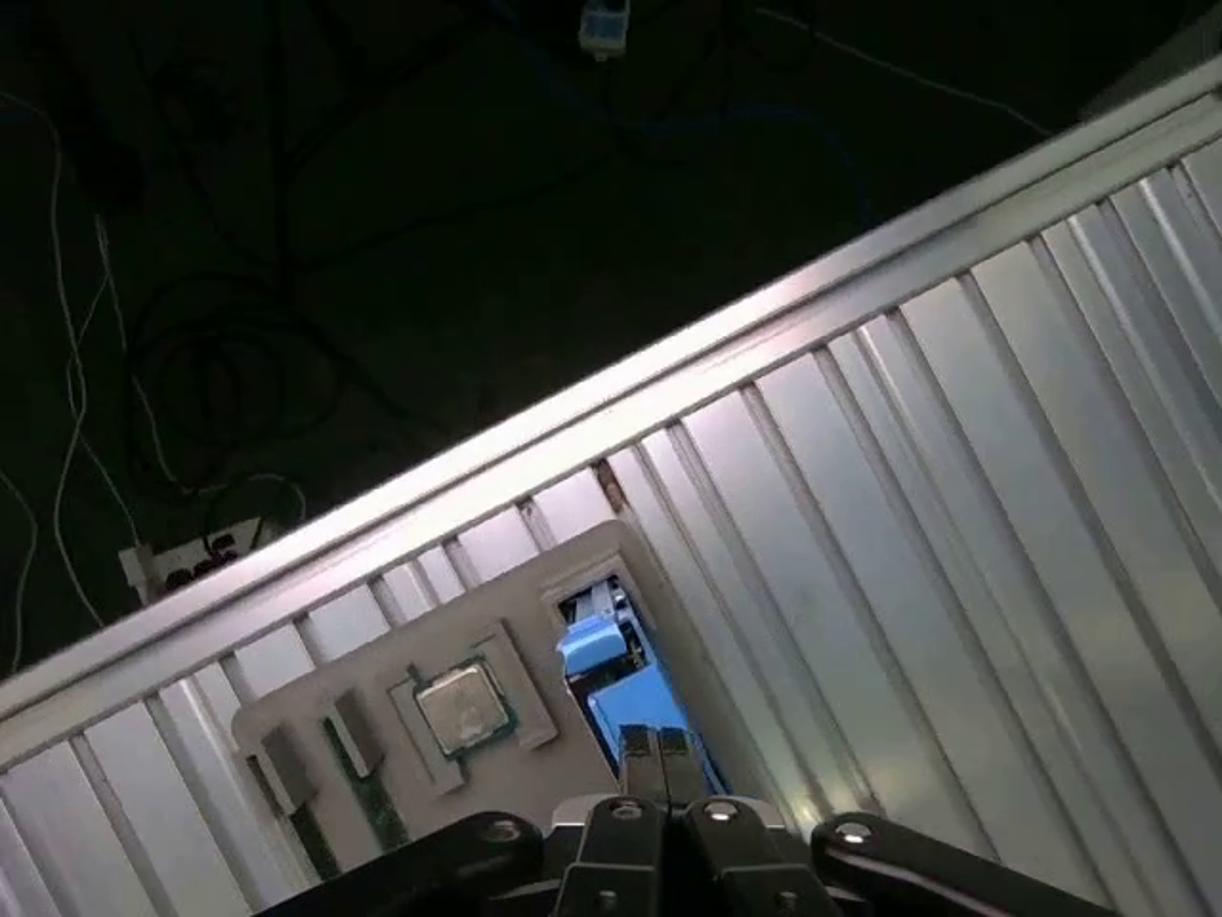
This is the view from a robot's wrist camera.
Could a parallel gripper set to 60 millimeters close around the processor chip at (x=464, y=711)? Return a boolean. -> true
So how far away from us is the processor chip at (x=464, y=711) in this picture? No need to be exact. Answer in a sentence. -> The processor chip at (x=464, y=711) appears at a camera distance of 335 millimeters.
